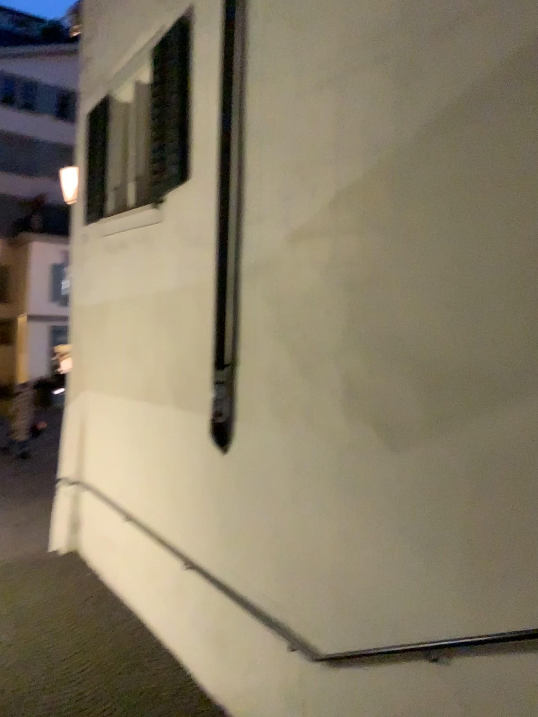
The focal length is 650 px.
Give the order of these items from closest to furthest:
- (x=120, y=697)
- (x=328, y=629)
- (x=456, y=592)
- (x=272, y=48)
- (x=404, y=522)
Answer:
1. (x=456, y=592)
2. (x=404, y=522)
3. (x=328, y=629)
4. (x=272, y=48)
5. (x=120, y=697)

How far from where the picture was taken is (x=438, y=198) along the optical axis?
9.29 feet

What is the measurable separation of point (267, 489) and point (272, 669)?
3.59 feet

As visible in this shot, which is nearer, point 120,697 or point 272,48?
point 272,48

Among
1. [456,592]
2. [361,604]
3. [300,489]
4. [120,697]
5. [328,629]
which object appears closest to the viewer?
[456,592]

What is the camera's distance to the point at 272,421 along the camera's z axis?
412 cm

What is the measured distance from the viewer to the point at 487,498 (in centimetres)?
262

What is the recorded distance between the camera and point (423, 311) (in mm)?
2948

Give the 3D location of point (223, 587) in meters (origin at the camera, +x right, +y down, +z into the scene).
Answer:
(-0.32, 1.63, 4.70)

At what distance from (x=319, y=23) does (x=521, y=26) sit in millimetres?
1520

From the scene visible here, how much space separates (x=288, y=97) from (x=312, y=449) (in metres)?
2.12

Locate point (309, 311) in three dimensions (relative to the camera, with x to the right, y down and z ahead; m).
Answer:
(0.24, -0.27, 3.75)

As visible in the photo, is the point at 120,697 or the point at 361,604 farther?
the point at 120,697

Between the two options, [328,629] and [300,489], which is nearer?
[328,629]

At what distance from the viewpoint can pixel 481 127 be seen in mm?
2599

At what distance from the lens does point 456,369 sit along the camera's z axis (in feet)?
9.09

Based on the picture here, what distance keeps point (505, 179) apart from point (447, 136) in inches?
15.6

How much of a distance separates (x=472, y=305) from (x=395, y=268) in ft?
1.70

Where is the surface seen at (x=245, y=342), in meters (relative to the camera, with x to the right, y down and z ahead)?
(-0.16, -0.11, 4.47)

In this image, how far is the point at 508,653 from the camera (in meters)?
2.51

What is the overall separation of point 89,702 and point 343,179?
12.6 feet

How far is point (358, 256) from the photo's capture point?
3.35 metres

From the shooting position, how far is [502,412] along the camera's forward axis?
255 cm
